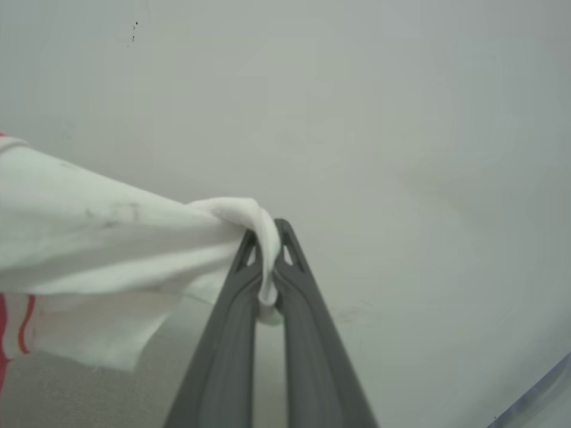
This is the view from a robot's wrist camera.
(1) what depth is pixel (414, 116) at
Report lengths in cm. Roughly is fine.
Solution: about 57cm
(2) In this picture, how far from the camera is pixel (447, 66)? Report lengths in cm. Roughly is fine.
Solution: about 55cm
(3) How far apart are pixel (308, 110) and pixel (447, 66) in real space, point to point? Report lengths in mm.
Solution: about 268mm
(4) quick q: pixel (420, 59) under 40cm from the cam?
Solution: no
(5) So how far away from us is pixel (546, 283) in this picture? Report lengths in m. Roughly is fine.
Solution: about 0.69m
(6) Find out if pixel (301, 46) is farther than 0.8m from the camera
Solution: no
